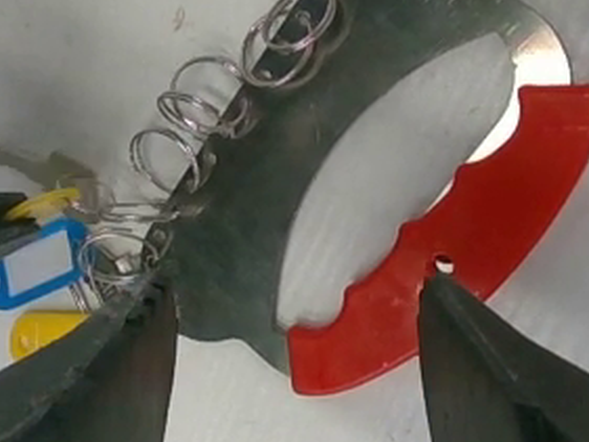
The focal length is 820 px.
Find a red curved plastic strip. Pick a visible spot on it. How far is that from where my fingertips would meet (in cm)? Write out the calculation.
Where the fingertips would meet: pixel (297, 291), depth: about 14.9 cm
Red curved plastic strip: pixel (504, 200), depth: about 21.2 cm
Ahead = object depth - fingertip depth = 21.2 - 14.9 = 6.3 cm
Right of the fingertips: about 5.3 cm
Down from the fingertips: about -1.6 cm
Total distance = sqrt(ahead^2 + right^2 + down^2) = sqrt(6.3^2 + 5.3^2 + (-1.6)^2) = 8.4 cm
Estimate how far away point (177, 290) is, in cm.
25.4
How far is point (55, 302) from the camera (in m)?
0.273
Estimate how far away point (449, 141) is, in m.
0.218
